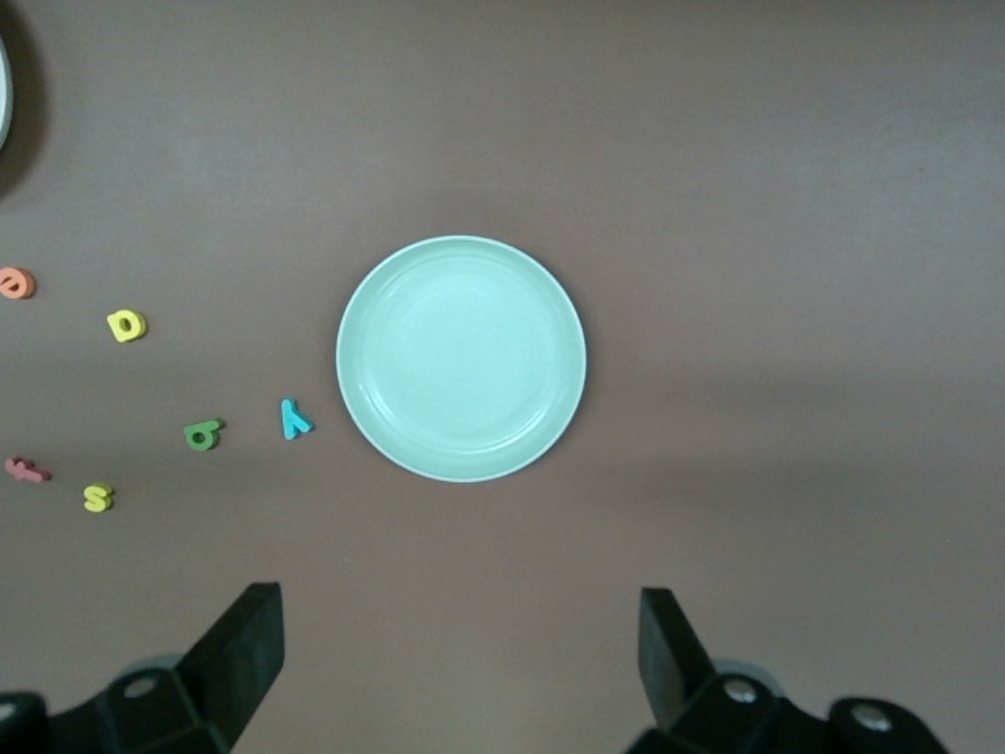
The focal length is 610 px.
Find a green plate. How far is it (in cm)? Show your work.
Pixel: (462, 346)
Endpoints: (336, 358), (584, 358)
Size in the image = 584 - 336 = 248 px
Actual size ≈ 19.7 cm
Depth = focal length · actual size / size in the image = 610 · 19.7 / 248 = 48.5 cm
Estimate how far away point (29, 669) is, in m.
0.588
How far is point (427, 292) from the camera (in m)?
0.491
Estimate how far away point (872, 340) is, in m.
0.493
